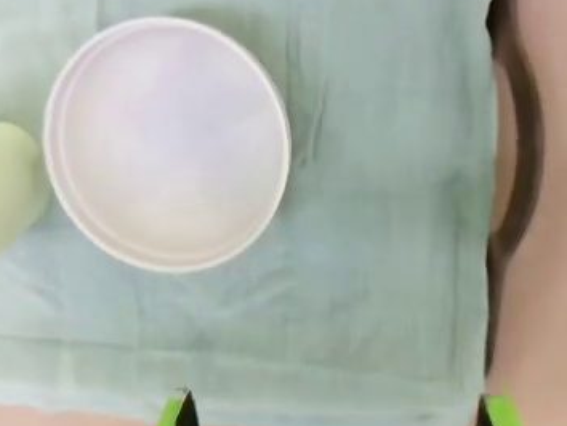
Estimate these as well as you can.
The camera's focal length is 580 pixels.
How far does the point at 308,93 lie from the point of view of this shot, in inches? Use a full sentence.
Looking through the camera, the point at 308,93 is about 11 in away.
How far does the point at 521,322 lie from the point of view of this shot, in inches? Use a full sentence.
Looking through the camera, the point at 521,322 is about 12 in away.
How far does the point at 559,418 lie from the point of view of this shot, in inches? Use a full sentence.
Looking through the camera, the point at 559,418 is about 13 in away.
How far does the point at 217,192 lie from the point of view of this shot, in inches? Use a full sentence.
Looking through the camera, the point at 217,192 is about 12 in away.
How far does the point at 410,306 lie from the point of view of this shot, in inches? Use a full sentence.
Looking through the camera, the point at 410,306 is about 12 in away.
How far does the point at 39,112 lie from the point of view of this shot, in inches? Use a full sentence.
Looking through the camera, the point at 39,112 is about 12 in away.
